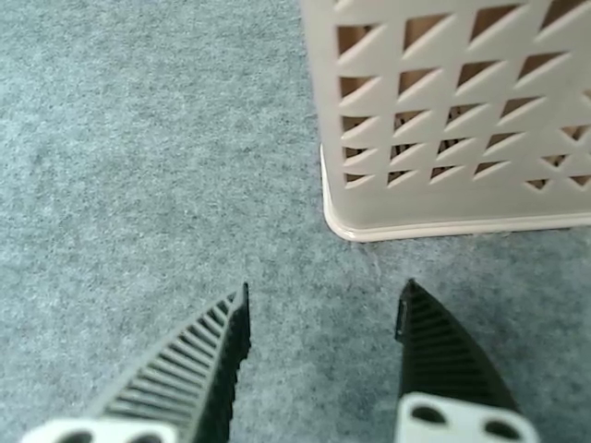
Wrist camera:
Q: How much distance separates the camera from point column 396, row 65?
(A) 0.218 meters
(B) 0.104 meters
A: B
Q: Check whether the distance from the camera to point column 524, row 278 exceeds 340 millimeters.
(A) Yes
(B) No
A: B
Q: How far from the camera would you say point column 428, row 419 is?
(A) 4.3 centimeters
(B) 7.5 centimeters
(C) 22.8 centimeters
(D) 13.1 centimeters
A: B
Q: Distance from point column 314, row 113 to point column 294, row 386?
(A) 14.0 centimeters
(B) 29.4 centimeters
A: A
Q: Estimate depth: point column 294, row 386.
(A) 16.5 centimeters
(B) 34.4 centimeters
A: A
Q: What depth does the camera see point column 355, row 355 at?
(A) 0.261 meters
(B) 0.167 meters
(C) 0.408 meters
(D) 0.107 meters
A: B
